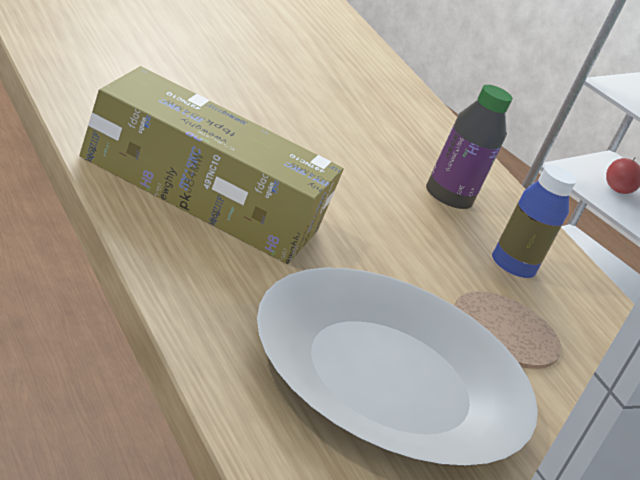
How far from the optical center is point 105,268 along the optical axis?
3.047ft

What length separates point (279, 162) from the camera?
0.998 m

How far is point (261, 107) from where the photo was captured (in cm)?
122.9

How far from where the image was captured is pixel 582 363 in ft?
3.391

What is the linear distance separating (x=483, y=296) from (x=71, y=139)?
370mm

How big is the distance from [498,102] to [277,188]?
0.275 m

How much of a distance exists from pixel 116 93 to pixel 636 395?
618 mm

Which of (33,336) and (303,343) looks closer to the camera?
(303,343)

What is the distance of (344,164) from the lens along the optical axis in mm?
1188

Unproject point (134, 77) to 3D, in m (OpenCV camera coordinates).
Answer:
(-0.153, -0.134, 1.034)

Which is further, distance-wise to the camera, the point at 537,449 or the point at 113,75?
the point at 113,75

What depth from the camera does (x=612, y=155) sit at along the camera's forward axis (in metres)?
2.501

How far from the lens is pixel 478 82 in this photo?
3863mm

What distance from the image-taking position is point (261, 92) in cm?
125.8

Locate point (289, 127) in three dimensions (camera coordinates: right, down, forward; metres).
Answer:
(-0.030, -0.109, 1.213)

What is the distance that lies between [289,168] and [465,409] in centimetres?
23.8

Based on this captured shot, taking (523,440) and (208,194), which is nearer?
(523,440)
